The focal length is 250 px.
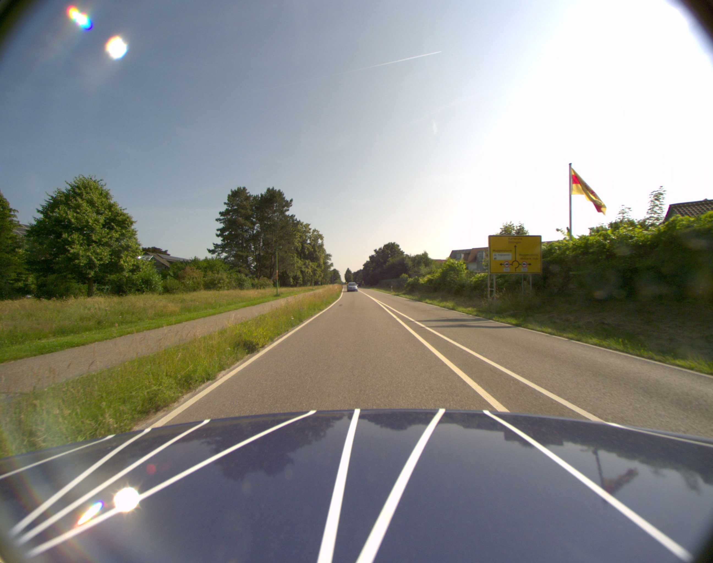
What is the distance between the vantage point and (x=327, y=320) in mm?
11094

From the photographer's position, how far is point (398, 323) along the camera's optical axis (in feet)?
33.5

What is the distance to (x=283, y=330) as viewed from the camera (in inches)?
322

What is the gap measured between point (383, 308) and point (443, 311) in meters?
3.56

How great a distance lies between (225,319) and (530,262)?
13.9m

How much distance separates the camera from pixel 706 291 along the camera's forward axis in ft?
21.5

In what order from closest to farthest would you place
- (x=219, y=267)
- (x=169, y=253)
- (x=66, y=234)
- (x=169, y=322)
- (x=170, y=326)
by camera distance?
(x=170, y=326) → (x=169, y=322) → (x=66, y=234) → (x=219, y=267) → (x=169, y=253)

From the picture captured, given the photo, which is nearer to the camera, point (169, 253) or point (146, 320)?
point (146, 320)

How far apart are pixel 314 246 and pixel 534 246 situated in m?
64.7

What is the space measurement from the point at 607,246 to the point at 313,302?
12653 mm

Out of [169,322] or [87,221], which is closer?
[169,322]

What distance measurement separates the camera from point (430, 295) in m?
23.7

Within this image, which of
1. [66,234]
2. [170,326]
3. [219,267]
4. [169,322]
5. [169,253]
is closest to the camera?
[170,326]

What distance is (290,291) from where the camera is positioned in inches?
1348

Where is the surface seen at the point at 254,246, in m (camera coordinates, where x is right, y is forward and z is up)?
(-20.81, 50.38, 7.65)

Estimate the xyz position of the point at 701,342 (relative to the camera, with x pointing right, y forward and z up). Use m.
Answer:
(7.85, 5.72, -1.33)

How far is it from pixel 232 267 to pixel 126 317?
35.2 meters

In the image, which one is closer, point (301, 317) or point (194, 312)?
point (301, 317)

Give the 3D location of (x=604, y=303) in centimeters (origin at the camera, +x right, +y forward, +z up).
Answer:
(916, 929, -70)

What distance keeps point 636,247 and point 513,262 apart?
12.2 ft

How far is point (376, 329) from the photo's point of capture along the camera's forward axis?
29.0 ft

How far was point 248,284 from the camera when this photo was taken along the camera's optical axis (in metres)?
35.6

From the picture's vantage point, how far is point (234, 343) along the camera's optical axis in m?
5.61
